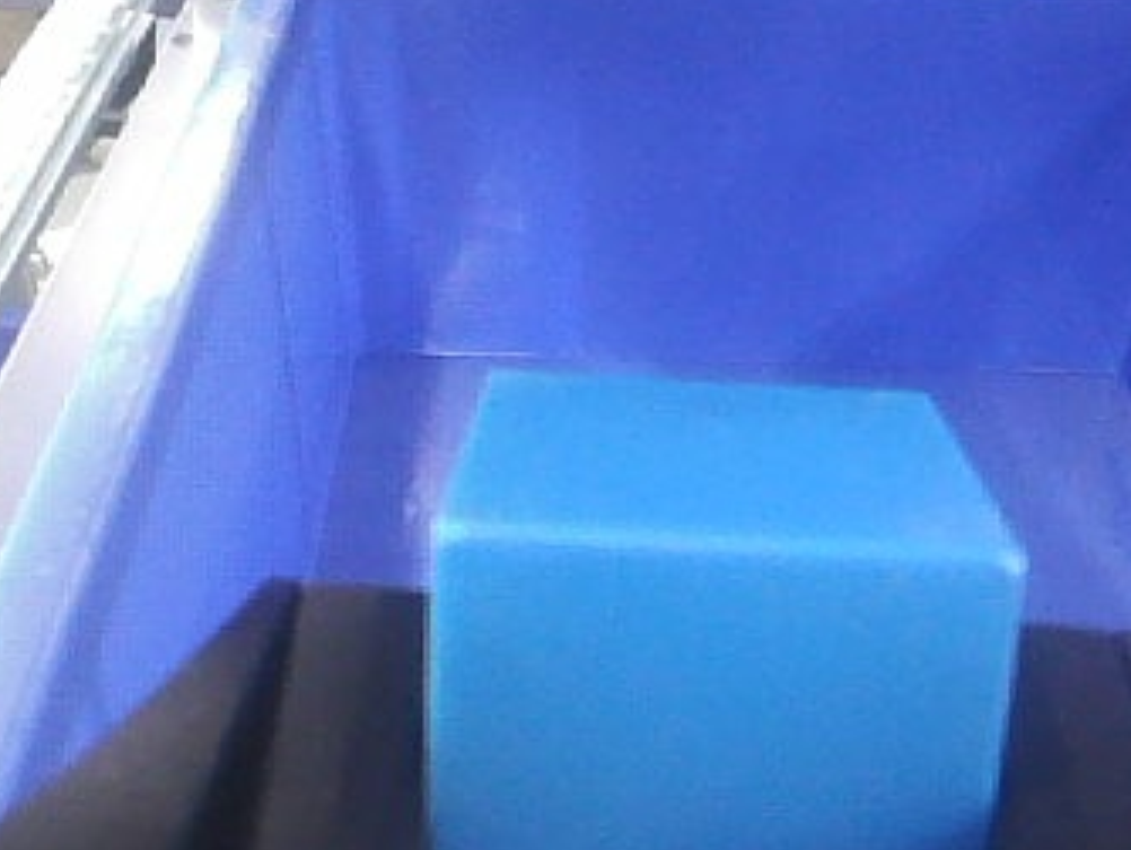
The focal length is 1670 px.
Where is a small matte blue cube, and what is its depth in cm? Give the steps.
Pixel: (726, 611)
Edges: (432, 703), (1004, 728)
Apparent size = √((1004 − 432)² + (728 − 703)²) = 573 px
Actual size ≈ 3.3 cm
Depth = focal length × actual size / apparent size = 1670 × 3.3 / 573 = 9.6 cm
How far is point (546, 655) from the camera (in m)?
0.095
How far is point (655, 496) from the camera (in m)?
0.098
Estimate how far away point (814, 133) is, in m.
0.615
